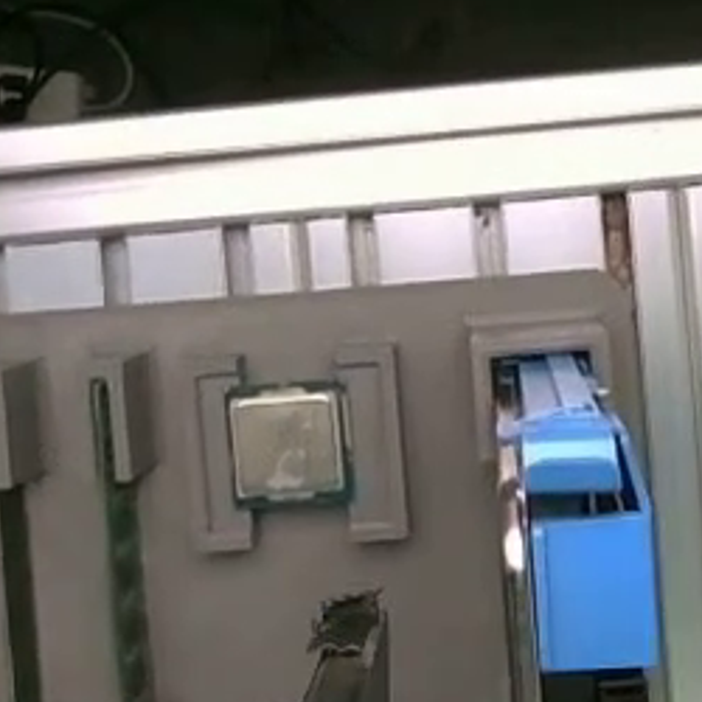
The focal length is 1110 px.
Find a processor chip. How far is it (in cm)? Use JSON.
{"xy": [287, 439], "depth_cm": 33.0}
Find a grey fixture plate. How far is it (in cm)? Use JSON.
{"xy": [439, 338], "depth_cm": 34.1}
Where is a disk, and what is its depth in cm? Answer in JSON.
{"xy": [582, 543], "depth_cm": 19.0}
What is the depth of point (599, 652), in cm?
19.0
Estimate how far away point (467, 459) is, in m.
0.340
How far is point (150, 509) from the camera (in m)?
0.343
